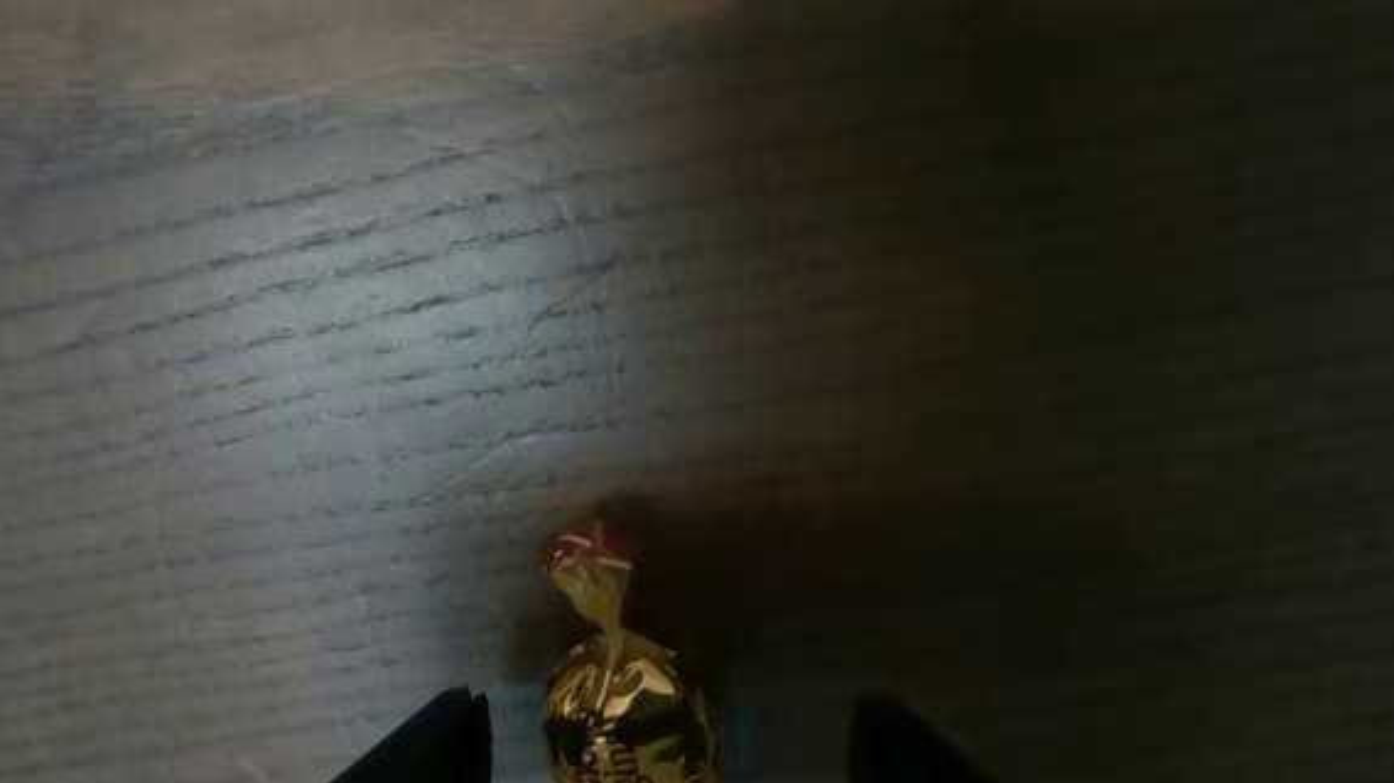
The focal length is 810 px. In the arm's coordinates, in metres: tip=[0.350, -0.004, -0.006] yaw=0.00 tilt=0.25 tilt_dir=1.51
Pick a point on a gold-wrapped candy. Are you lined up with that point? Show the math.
Gold-wrapped candy: at (627, 727)
Going straight down, the gripper lands at: (683, 696)
Offset right in the image ≈ -0.007 m
Offset up in the image ≈ 0.000 m
Image right, in the arm's axes = (cos(yaw), sin(yaw)) = (cos(0.00), sin(0.00)) = (1.000, 0.000)
Image up, in the arm's axes = (-sin(yaw), cos(yaw)) = (0.000, 1.000)
Move = offset right × image right + offset up × image up = -0.007 × (1.000, 0.000) + 0.000 × (0.000, 1.000) = (-0.007, 0.000) m
New position = tip + move = (0.350, -0.004) + (-0.007, 0.000) = (0.343, -0.004) m
Distance to move = √((-0.007)² + 0.000²) = 0.007 m
Lined up (within 0.02 m)? 0.007 < 0.02, so yes
